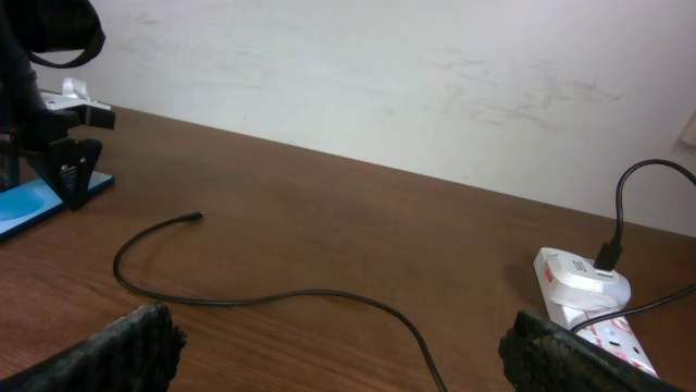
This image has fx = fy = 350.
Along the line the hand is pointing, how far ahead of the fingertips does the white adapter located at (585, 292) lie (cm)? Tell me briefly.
18.5 centimetres along the approach axis.
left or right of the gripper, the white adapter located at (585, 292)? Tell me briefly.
Confirmed: right.
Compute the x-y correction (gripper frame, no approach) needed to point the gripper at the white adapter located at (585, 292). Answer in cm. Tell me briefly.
Move 22.0 centimetres right and 14.4 centimetres down.
